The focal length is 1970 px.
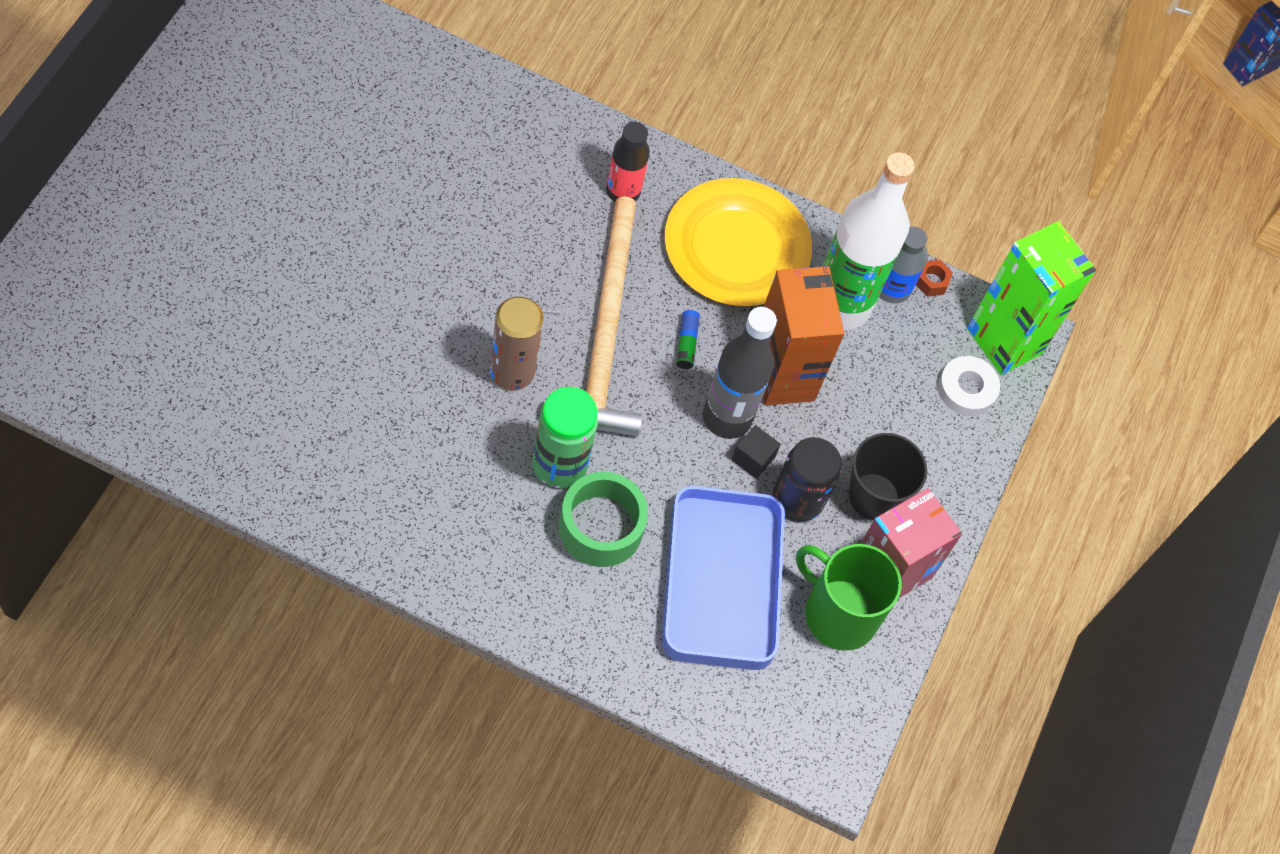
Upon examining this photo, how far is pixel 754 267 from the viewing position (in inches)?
94.52

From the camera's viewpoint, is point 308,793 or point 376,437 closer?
point 376,437

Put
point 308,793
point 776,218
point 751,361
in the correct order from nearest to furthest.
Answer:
point 751,361
point 776,218
point 308,793

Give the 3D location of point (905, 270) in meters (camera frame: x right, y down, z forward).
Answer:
(0.315, -0.185, 2.338)

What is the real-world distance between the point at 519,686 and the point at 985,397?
3.138 ft

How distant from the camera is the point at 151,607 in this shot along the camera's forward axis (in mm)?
2947

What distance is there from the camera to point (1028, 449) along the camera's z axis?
10.656 ft

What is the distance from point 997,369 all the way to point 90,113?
1133 mm

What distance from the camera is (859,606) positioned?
2.219 m

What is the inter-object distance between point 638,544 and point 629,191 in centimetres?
45.9

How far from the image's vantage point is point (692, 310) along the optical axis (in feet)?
7.689

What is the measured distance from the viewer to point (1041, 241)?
2230 mm

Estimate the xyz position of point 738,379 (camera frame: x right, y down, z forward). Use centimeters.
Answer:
(10.8, -5.2, 217.2)

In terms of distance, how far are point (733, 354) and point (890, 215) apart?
0.236 m

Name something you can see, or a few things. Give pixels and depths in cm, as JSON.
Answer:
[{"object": "nut", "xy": [937, 271], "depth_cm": 242.5}]

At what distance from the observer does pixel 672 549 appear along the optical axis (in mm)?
2196

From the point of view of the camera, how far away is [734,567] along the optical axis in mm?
2223

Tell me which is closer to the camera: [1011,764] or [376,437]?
[376,437]
